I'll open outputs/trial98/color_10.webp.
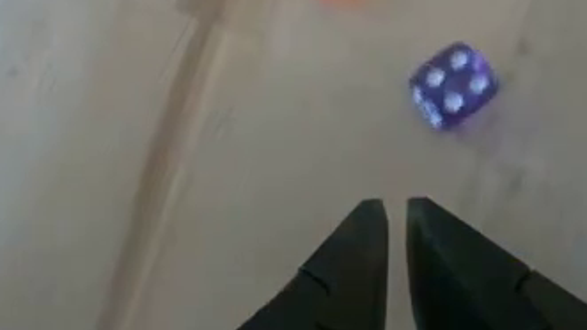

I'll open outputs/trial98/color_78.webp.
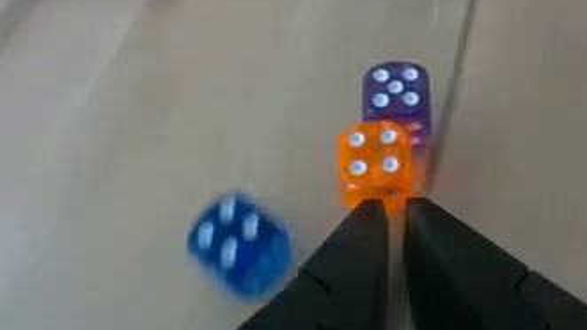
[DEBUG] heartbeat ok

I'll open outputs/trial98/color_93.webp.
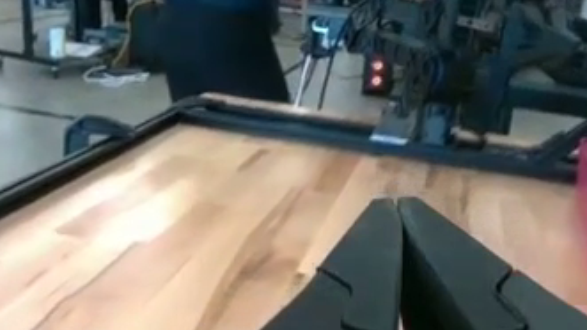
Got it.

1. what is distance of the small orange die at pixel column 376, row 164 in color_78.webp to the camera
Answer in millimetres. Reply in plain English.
The small orange die at pixel column 376, row 164 in color_78.webp sits about 107 mm away.
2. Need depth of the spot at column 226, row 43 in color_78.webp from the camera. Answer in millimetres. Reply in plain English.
About 144 mm.
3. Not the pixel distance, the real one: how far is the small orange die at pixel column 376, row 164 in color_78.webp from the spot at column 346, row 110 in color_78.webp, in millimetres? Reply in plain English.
About 24 mm apart.
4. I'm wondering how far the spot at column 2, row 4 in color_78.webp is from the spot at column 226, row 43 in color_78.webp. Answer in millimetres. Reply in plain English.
Around 73 mm.
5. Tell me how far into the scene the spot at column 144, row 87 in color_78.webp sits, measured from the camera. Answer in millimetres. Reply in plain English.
Maybe 143 mm.
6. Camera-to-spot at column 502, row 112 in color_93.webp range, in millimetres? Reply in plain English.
Somewhere near 1063 mm.
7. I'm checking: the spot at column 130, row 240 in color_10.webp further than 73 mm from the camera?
Yes.
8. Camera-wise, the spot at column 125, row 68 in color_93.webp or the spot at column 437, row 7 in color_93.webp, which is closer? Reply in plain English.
The spot at column 437, row 7 in color_93.webp is closer to the camera.
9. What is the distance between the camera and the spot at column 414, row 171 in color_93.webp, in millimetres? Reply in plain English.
It's 723 mm away.
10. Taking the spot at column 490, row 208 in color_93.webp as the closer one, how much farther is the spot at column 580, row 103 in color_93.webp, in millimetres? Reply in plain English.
Depth difference is 360 mm.
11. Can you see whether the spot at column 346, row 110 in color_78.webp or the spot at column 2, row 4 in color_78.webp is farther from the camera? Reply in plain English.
The spot at column 2, row 4 in color_78.webp is the more distant one.
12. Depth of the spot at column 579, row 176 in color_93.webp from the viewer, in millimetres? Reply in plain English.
682 mm from the camera.
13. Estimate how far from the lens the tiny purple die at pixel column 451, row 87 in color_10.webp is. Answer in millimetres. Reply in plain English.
Close to 110 mm.
